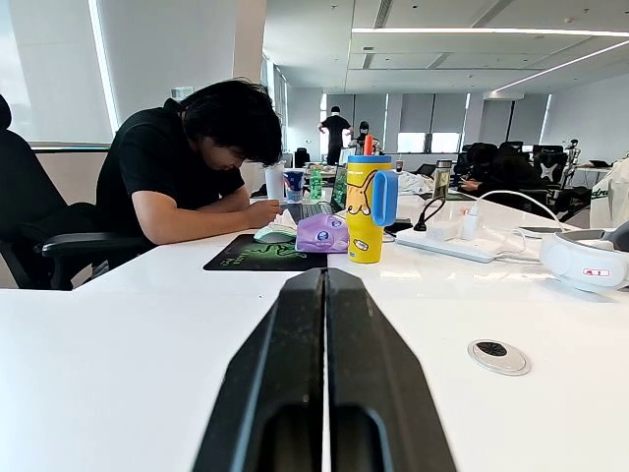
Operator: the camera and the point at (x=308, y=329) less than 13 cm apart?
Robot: yes
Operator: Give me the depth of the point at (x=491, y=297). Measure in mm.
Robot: 455 mm
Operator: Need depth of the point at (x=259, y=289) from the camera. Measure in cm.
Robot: 48.0 cm
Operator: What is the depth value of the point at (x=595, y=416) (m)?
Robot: 0.243 m
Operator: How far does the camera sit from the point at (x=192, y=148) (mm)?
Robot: 844 mm
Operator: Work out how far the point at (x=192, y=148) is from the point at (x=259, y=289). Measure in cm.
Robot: 57.7 cm
